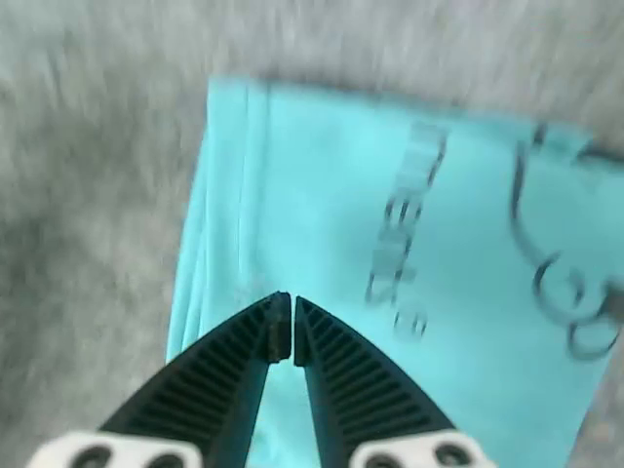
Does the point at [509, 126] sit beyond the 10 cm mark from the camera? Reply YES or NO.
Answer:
YES
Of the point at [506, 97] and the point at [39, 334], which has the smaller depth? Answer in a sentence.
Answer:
Comparing how far the point at [506, 97] and the point at [39, 334] are from the camera, the nearer is the point at [506, 97].
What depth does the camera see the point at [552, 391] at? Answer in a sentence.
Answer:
The camera is separated from the point at [552, 391] by 19 cm.
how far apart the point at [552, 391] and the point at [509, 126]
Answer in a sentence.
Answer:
The direct distance between the point at [552, 391] and the point at [509, 126] works out to 11 cm.
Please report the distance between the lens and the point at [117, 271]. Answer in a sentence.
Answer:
In camera coordinates, the point at [117, 271] has a depth of 19 cm.
